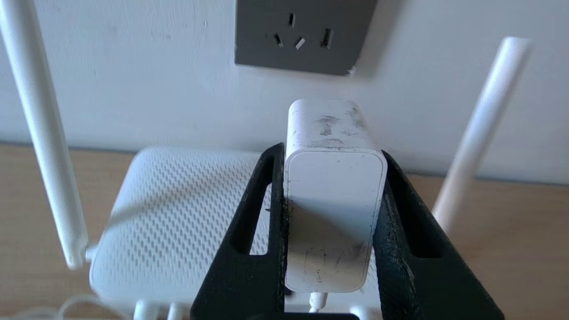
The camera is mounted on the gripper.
the socket at (304, 26) distance from lens (inches)	8.5
the adapter at (334, 196) z-depth (inches)	3.9
excess range of the spot at (115, 155) relative to the spot at (372, 1) (inches)	3.2
the spot at (270, 120) or the spot at (259, 283) nearer camera	spot at (259, 283)
